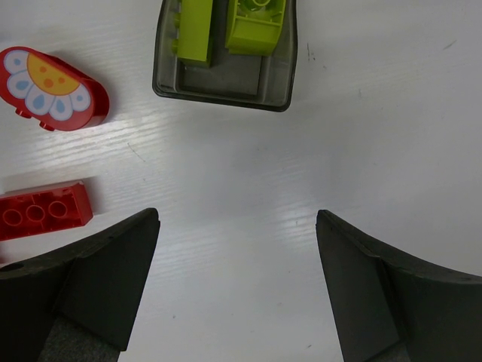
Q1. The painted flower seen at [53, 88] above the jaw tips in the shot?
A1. yes

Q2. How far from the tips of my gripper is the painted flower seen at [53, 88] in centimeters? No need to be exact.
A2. 15 centimetres

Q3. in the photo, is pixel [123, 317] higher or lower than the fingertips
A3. lower

